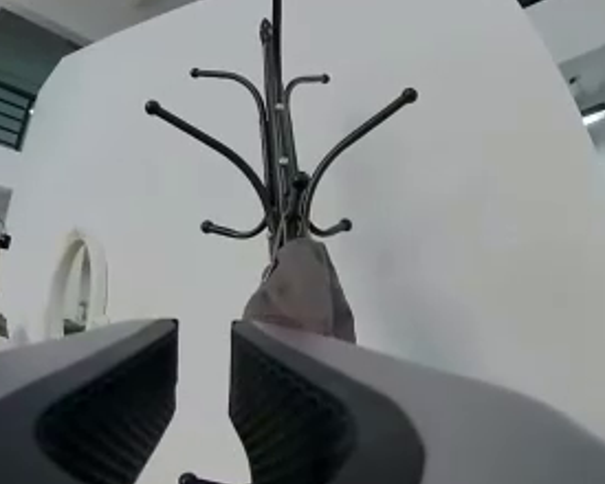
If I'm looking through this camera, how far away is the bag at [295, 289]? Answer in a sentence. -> From where the picture was taken, the bag at [295, 289] is about 30.1 cm away.
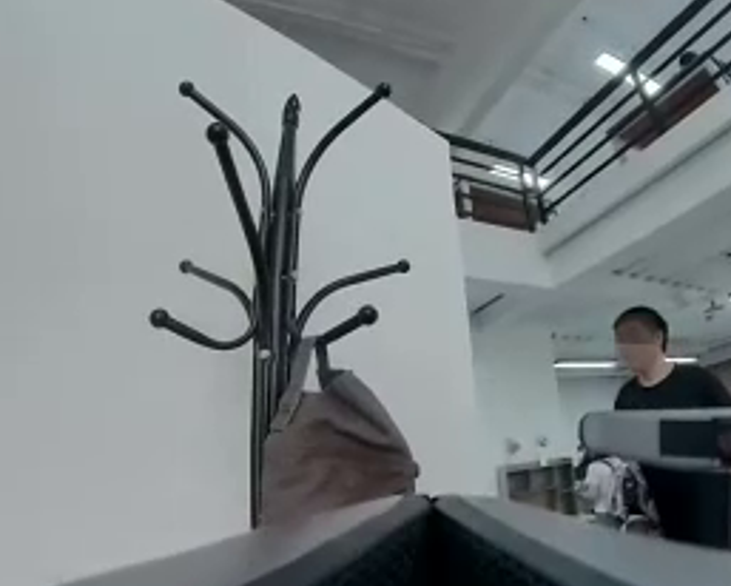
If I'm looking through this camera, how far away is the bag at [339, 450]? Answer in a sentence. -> From where the picture was taken, the bag at [339, 450] is about 37.5 cm away.
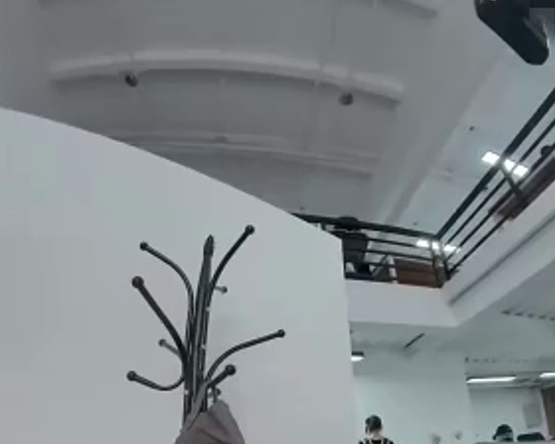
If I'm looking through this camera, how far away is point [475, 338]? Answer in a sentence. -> From where the picture was taken, point [475, 338] is about 302.3 cm away.
